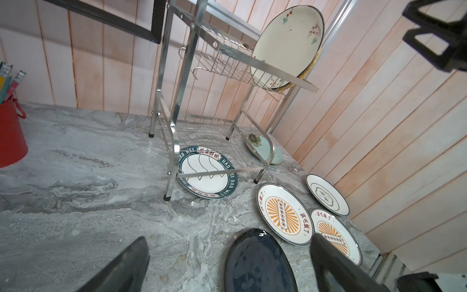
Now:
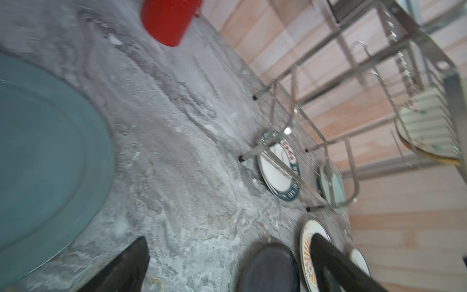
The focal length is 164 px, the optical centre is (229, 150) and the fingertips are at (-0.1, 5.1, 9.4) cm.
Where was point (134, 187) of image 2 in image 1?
out of view
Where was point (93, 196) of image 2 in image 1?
out of view
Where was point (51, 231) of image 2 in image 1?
out of view
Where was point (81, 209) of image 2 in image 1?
out of view
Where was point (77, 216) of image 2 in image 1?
out of view
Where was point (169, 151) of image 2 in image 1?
[75, 262]
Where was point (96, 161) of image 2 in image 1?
out of view
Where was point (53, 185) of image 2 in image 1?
out of view
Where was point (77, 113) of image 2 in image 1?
out of view
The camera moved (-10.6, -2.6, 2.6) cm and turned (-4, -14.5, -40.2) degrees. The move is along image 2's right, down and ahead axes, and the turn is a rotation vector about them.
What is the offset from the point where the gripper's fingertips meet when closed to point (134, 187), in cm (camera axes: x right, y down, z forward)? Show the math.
In image 1: out of view, so can't triangulate
Estimated depth ≈ 23.9 cm
Right of the camera ≈ -13.8 cm
Down from the camera ≈ 5.1 cm
From the fingertips = (right, down, depth) − fingertips = (-13.8, 5.1, 23.9) − (-0.1, 5.1, 9.4) = (-13.7, 0.0, 14.5) cm
If I closed now, would that point be between the fingertips? no
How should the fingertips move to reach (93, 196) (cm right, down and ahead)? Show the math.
In image 1: out of view, so can't triangulate
Estimated depth ≈ 19.9 cm
Right of the camera ≈ -16.5 cm
Down from the camera ≈ 5.3 cm
From the fingertips = (right, down, depth) − fingertips = (-16.5, 5.3, 19.9) − (-0.1, 5.1, 9.4) = (-16.4, 0.2, 10.5) cm
If I closed now, would that point be between the fingertips? no
